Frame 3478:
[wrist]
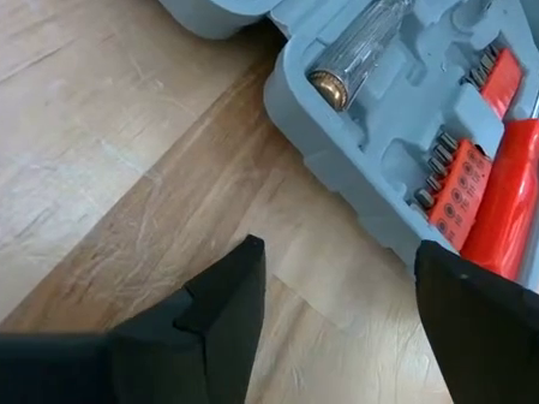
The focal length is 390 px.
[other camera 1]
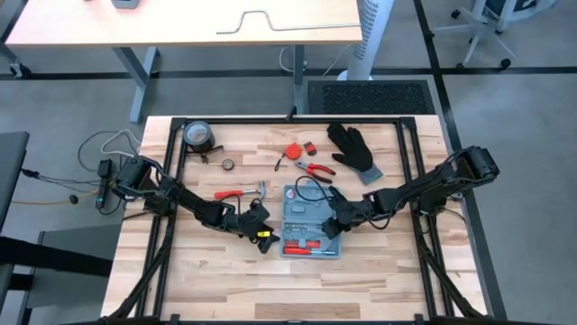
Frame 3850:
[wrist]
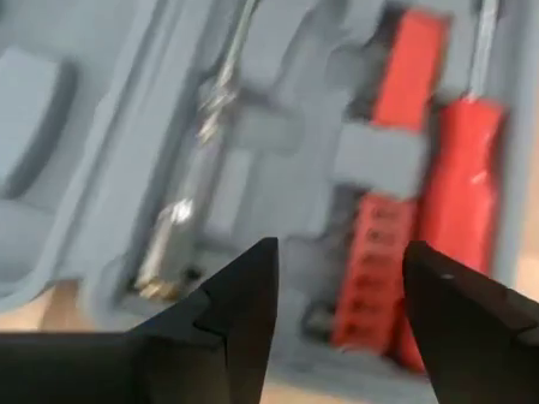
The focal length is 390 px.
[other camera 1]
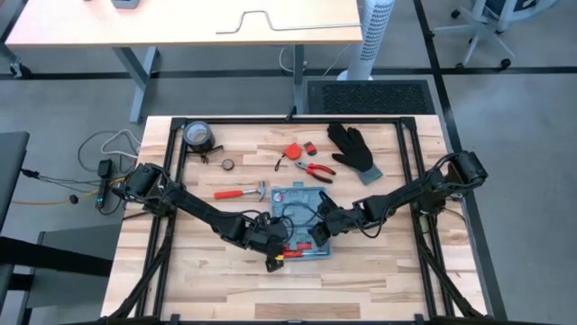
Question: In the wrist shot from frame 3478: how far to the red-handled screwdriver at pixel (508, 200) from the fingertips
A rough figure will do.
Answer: Distance from the claw tips to the red-handled screwdriver at pixel (508, 200) is estimated at 3 inches.

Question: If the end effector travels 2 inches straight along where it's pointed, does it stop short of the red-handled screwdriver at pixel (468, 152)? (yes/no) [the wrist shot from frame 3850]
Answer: no

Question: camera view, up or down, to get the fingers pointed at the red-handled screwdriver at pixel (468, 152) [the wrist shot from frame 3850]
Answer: In the gripper's camera frame, the direction toward the red-handled screwdriver at pixel (468, 152) is up.

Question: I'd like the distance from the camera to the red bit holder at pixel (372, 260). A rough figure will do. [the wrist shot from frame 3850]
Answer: The red bit holder at pixel (372, 260) is at a depth of 5 inches.

